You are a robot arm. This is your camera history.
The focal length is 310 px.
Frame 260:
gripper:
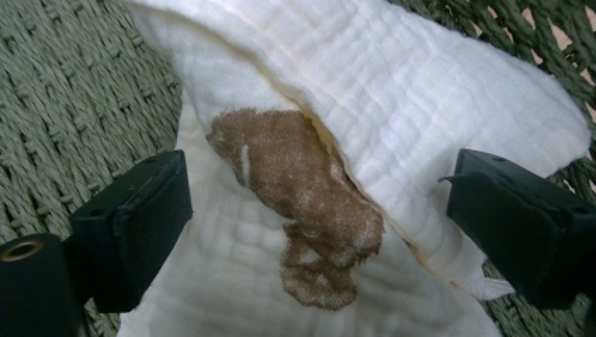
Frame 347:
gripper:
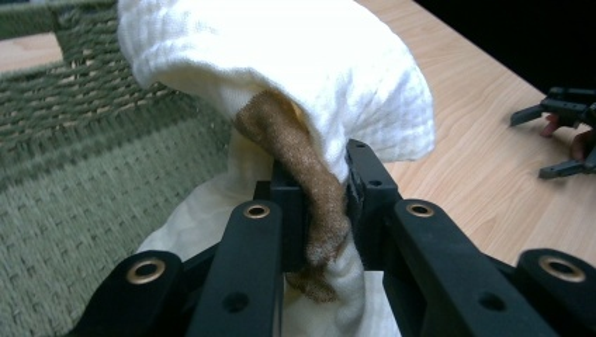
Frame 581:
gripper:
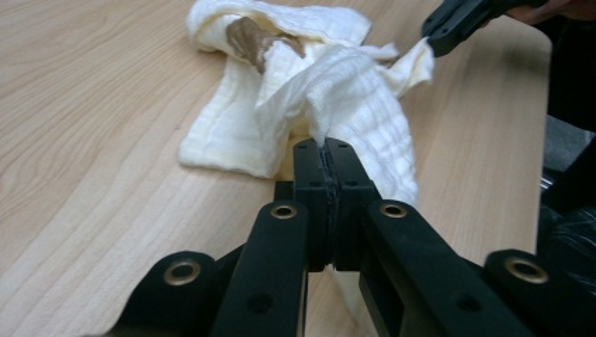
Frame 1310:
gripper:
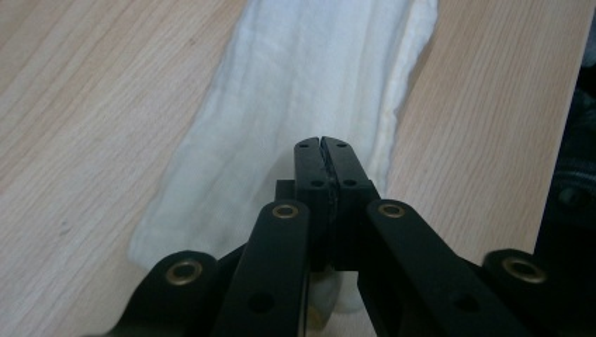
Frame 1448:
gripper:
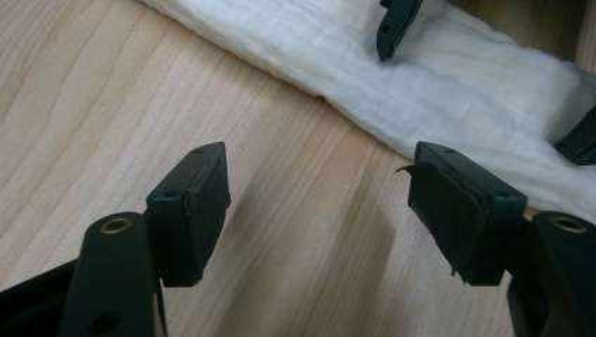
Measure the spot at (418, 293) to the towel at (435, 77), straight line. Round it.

about 8 cm

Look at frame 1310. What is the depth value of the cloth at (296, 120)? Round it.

about 12 cm

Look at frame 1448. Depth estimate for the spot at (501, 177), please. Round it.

about 11 cm

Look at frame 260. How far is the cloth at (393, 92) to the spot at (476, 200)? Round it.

about 4 cm

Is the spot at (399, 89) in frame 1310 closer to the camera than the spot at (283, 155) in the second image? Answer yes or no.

no

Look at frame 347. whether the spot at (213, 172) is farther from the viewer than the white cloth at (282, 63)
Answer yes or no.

yes

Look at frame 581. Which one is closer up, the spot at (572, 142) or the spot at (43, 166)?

the spot at (43, 166)

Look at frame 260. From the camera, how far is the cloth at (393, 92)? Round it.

about 9 cm

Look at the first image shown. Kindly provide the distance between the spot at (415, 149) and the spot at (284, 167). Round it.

about 4 cm

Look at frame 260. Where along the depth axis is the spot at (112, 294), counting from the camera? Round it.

about 6 cm

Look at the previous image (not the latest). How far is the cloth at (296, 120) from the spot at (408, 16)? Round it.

about 8 cm

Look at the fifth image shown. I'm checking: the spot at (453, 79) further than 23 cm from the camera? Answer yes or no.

no

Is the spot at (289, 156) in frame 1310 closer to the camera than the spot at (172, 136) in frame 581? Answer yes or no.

yes

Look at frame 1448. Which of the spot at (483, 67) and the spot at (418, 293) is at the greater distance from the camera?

the spot at (483, 67)

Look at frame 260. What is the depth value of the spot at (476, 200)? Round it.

about 8 cm

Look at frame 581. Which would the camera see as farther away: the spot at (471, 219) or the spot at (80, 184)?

the spot at (471, 219)

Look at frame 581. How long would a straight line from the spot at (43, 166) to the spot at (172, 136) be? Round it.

about 7 cm

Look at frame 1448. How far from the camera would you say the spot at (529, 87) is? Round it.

about 13 cm

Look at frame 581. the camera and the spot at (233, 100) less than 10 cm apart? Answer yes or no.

no

